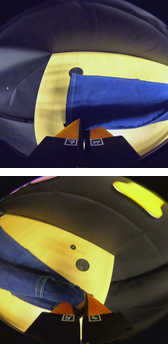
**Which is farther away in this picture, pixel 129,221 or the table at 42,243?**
table at 42,243

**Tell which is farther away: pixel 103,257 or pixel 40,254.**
pixel 103,257

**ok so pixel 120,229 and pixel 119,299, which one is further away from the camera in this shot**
pixel 119,299

